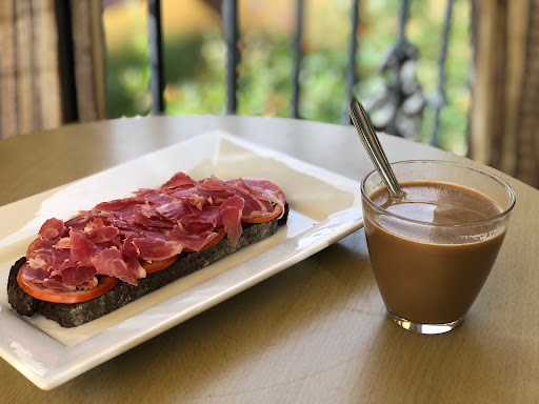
[INFO] object width the glass cup: 0.094 m.
[INFO] Distance (the dark rye bread slice at pixel 132,290, the spoon in glass at pixel 374,147): 0.164 m.
[INFO] max dimension of the glass base: 0.039 m.
